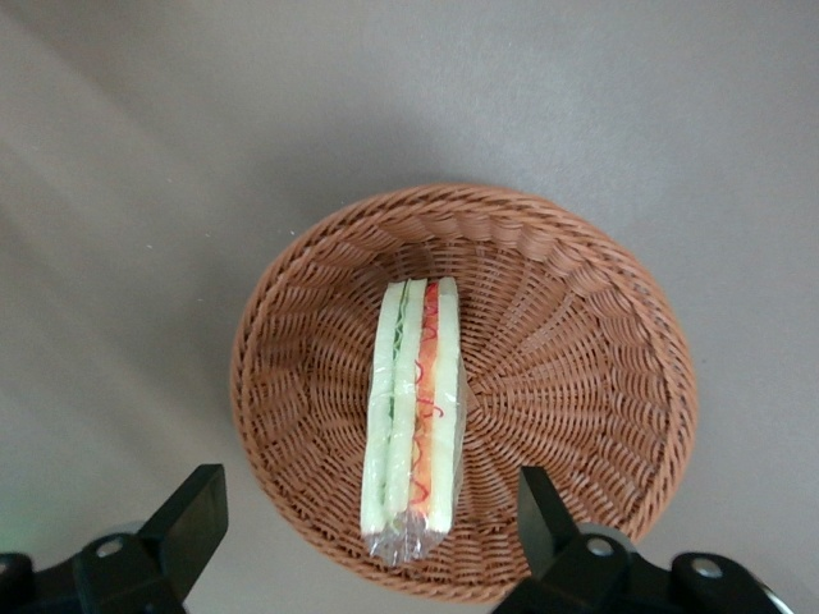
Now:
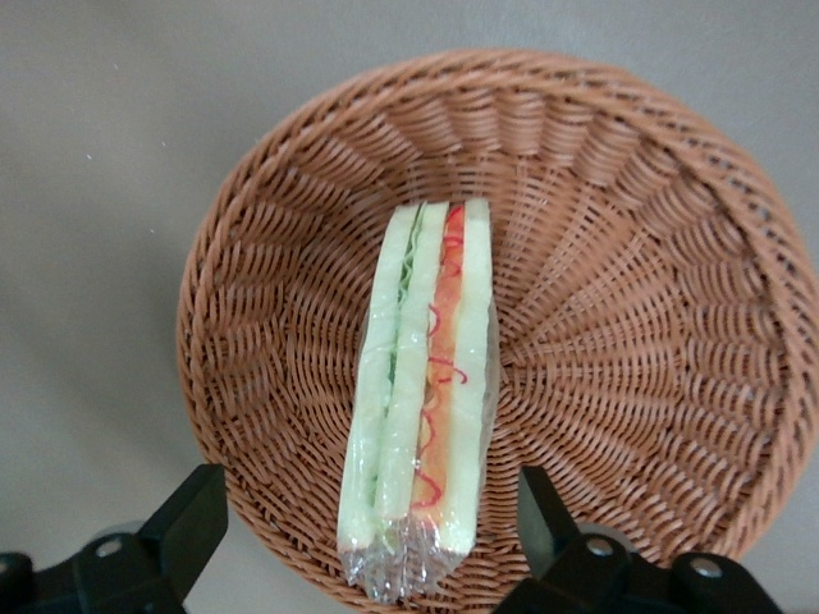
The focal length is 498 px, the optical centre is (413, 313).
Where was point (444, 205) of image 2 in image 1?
[423, 282]
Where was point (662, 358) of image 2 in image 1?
[592, 383]
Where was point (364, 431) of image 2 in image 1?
[374, 454]
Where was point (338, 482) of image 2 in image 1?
[355, 487]
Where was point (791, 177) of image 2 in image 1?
[676, 248]
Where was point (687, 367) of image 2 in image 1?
[612, 388]
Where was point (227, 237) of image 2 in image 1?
[266, 314]
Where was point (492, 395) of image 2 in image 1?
[461, 424]
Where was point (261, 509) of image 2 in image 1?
[298, 510]
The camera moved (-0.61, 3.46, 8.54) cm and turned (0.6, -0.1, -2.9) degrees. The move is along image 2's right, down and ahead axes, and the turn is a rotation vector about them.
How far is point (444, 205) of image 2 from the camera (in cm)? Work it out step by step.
Same point in image 1: (423, 282)
Lens distortion: small
Corrected for the turn = (423, 282) rotated by (-0.6, 0.1, 2.9) degrees = (425, 288)
Disparity in y = 288 - 205 = 83 px
Pixels from centre = 288 - 313 = -25 px
Depth = (focal length · move down - pixels from centre · move ahead) / disparity = (498 · 3.46 - (-25) · 8.54) / 83 = (1723.08 - (-213.5)) / 83 = 1936.58 / 83 = 23.3 cm
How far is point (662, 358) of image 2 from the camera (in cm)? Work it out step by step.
Same point in image 1: (592, 383)
Lens distortion: small
Corrected for the turn = (592, 383) rotated by (-0.6, 0.1, 2.9) degrees = (589, 397)
Disparity in x = 589 - 662 = -73 px
Pixels from centre = 589 - 413 = 176 px
Depth = (focal length · move right - pixels from centre · move ahead) / disparity = (498 · (-0.61) - 176 · 8.54) / (-73) = (-303.78 - 1503.04) / (-73) = -1806.82 / (-73) = 24.8 cm
